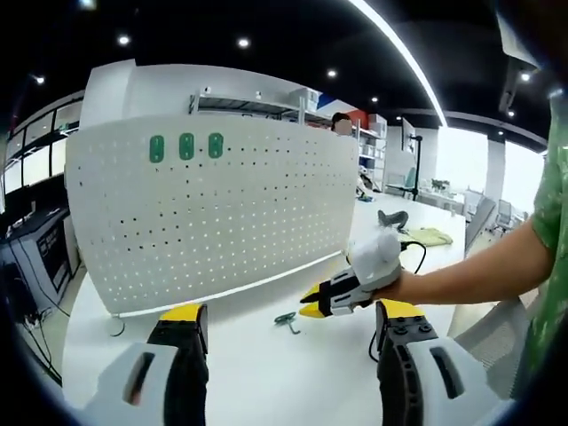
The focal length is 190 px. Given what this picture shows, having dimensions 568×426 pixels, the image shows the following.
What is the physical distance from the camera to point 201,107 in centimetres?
201.4

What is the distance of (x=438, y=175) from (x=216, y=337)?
6.205 meters

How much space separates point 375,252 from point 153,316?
427mm

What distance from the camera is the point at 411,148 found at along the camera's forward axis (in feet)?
5.794

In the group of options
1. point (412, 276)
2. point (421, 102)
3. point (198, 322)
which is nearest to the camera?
point (198, 322)

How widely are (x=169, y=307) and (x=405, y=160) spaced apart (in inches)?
243.37

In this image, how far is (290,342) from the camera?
0.277 metres

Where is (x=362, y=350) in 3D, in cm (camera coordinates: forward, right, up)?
(25.0, 13.0, -23.2)

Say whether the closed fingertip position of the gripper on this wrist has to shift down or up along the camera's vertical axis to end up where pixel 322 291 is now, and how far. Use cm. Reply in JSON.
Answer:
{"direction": "down", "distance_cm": 7.7}

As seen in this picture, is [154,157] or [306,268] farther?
[306,268]

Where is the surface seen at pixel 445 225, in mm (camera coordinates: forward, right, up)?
(904, 1016, -55)

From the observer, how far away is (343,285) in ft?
0.946

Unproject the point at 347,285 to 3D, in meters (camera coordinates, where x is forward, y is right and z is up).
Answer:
(0.284, 0.097, -0.112)

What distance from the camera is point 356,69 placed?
8.097ft

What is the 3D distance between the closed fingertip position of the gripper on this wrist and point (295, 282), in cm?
34.3

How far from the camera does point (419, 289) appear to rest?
0.208 metres

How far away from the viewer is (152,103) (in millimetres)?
1655

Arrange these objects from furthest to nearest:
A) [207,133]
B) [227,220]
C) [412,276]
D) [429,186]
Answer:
[429,186] → [227,220] → [207,133] → [412,276]

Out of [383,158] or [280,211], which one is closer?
[280,211]

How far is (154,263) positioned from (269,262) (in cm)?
25.9

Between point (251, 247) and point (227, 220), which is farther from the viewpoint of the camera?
point (251, 247)

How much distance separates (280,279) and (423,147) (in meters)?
6.241

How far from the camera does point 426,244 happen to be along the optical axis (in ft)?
2.123

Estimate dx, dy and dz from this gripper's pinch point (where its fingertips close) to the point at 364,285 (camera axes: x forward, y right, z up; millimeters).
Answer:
(108, 107, -43)

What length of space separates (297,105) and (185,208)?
2.996 m

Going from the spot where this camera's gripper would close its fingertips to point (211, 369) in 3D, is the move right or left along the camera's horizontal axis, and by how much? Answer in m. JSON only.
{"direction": "left", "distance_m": 0.118}

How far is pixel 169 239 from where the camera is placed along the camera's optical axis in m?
0.284
